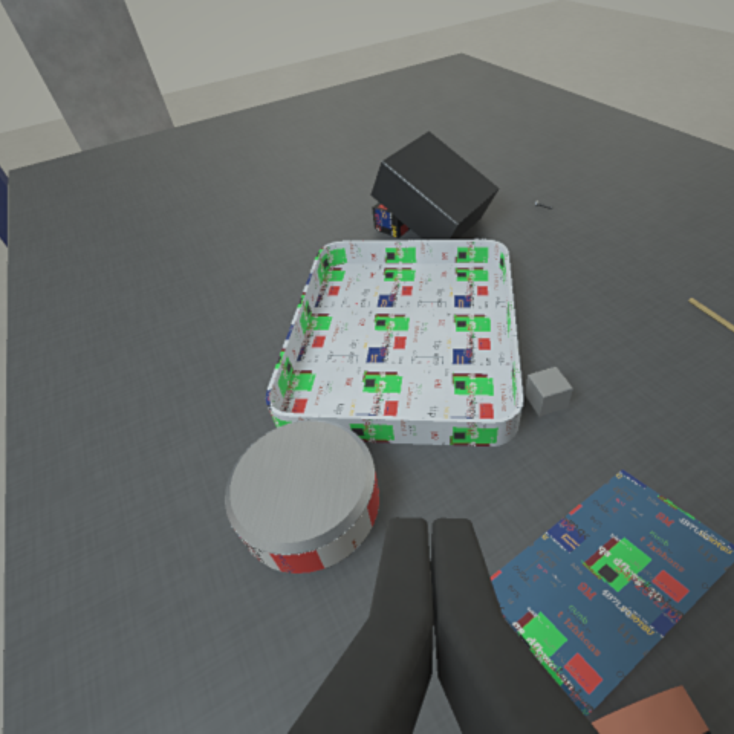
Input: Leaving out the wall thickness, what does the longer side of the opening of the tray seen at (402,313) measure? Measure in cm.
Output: 20 cm
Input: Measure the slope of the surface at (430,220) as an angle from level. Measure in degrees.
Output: 90°
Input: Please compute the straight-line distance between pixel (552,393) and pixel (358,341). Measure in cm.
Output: 16 cm
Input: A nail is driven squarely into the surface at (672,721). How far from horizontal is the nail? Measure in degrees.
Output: 78°
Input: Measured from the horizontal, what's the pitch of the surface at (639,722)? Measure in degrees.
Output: 18°
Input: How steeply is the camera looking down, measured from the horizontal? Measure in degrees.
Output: 46°
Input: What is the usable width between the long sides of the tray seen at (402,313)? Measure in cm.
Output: 17 cm
